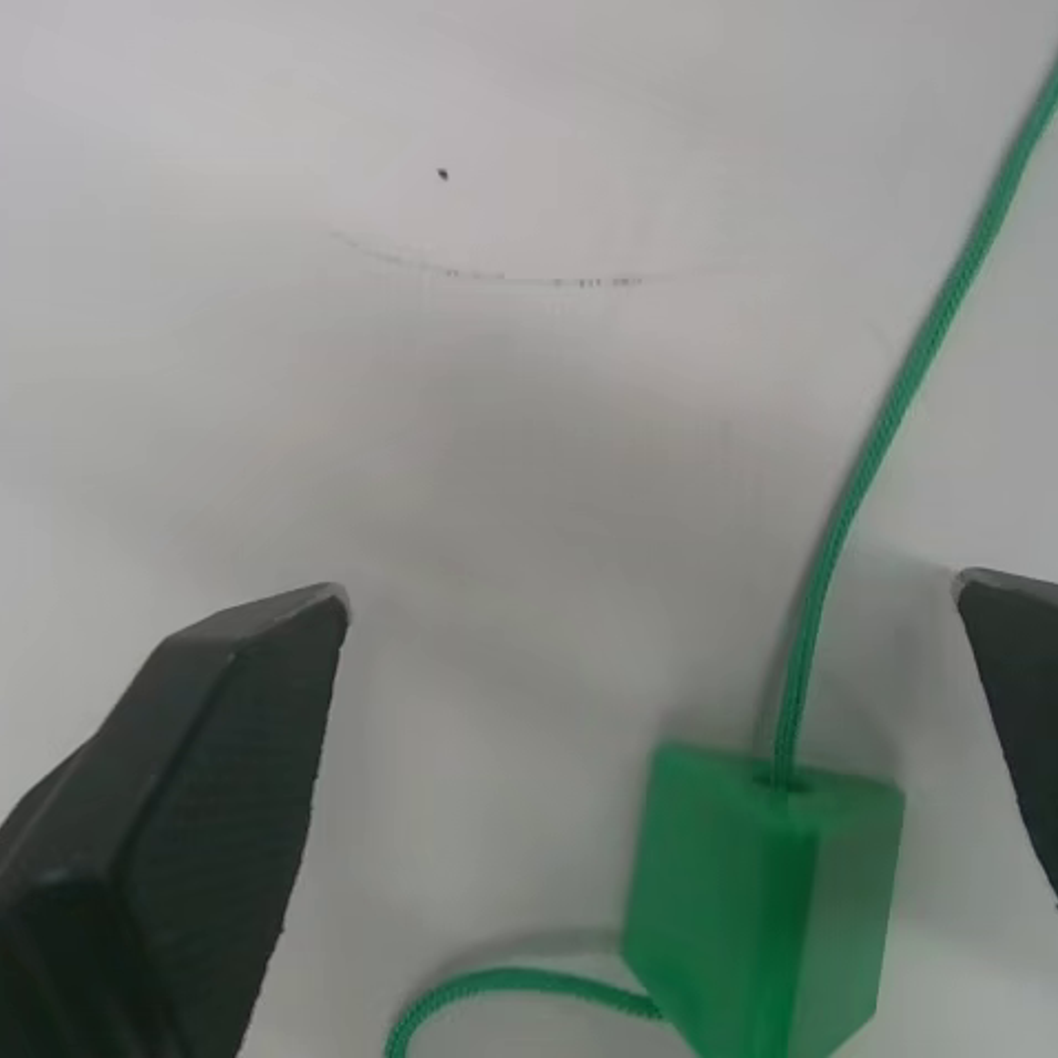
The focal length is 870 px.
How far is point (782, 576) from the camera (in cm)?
11.5
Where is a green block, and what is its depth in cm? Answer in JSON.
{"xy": [760, 897], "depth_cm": 9.0}
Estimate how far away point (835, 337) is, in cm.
11.6
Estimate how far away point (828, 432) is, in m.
0.115
